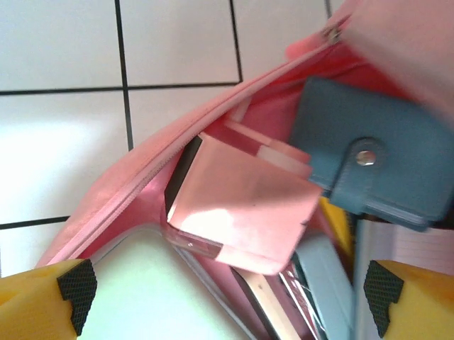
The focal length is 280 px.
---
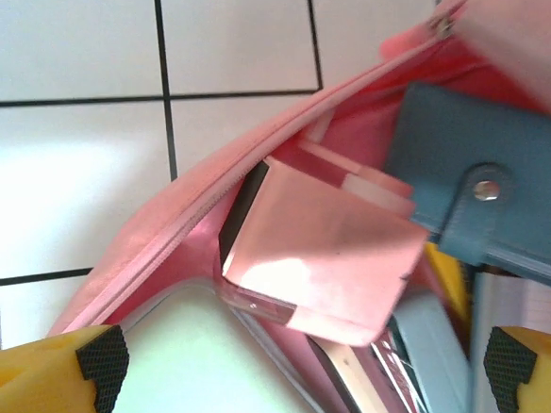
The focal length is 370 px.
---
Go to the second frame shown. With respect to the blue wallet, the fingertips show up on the left side of the frame.
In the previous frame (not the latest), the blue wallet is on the right.
